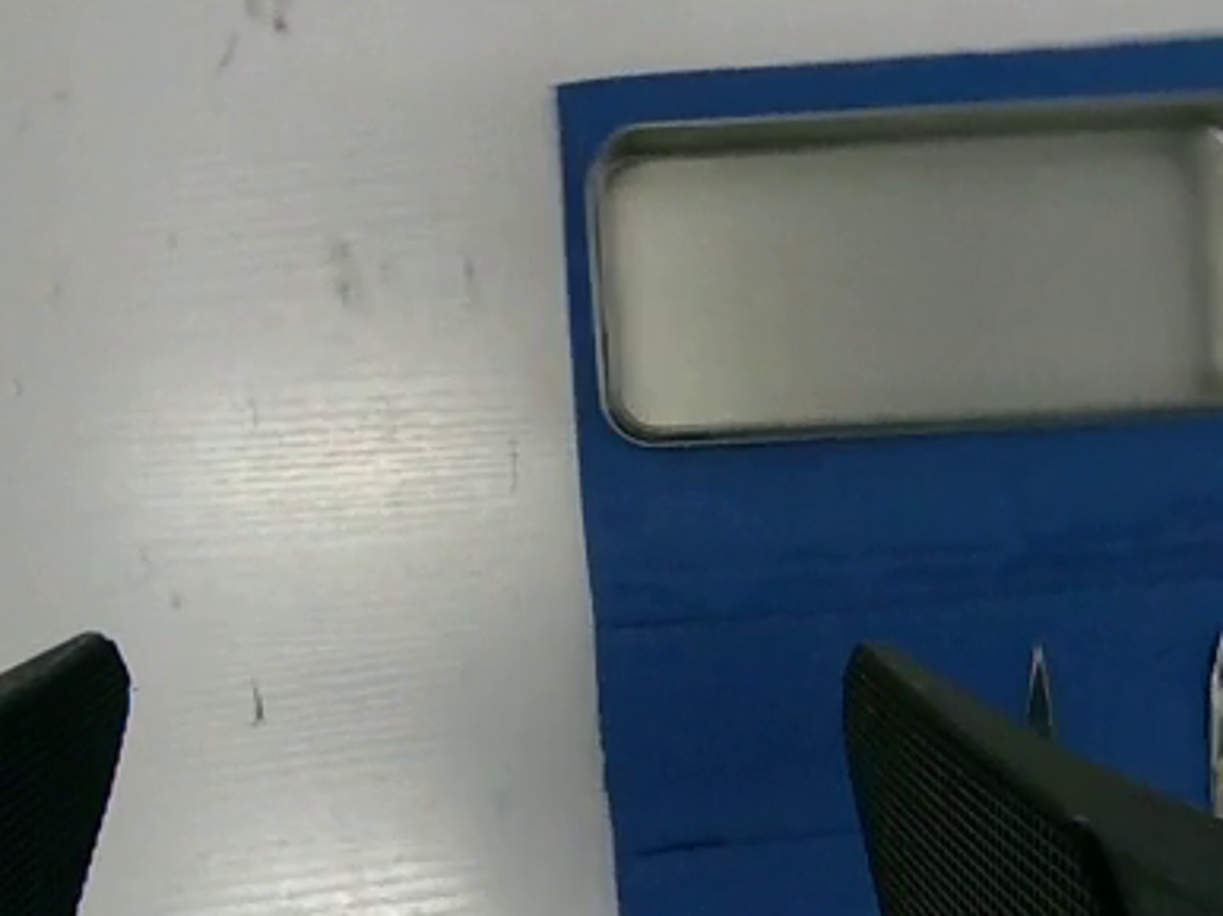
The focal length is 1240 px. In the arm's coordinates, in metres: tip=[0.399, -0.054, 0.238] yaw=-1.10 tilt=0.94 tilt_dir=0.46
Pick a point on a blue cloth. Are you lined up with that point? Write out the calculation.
Blue cloth: at (1107, 543)
Spot straight below the gripper: (503, 619)
Gap right in the image ~ 0.182 m
Gap up in the image ~ 0.025 m
Image right, in the arm's axes = (cos(yaw), sin(yaw)) = (cos(-1.10), sin(-1.10)) = (0.454, -0.891)
Image up, in the arm's axes = (-sin(yaw), cos(yaw)) = (0.891, 0.454)
Move = gap right * image right + gap up * image up = 0.182 * (0.454, -0.891) + 0.025 * (0.891, 0.454) = (0.105, -0.151) m
Target = tip + move = (0.399, -0.054) + (0.105, -0.151) = (0.504, -0.205) m
Distance to move = sqrt(0.105**2 + (-0.151)**2) = 0.184 m
Lined up (within 0.02 m)? 0.184 >= 0.02, so no
